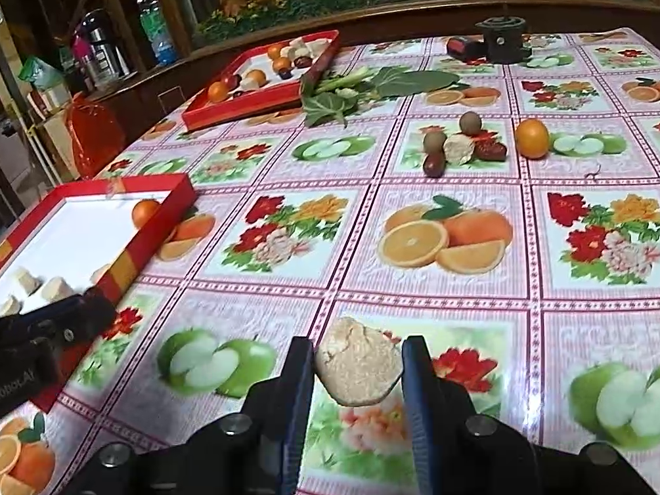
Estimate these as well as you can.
how far between the orange @ (x=412, y=245) and the red tray @ (x=277, y=94)
I need it in metres. Answer: 0.337 m
Camera-to-orange @ (x=412, y=245) range in metres? Answer: 0.267 m
To grasp the orange @ (x=412, y=245), what opening width is needed in metres? Answer: 0.045 m
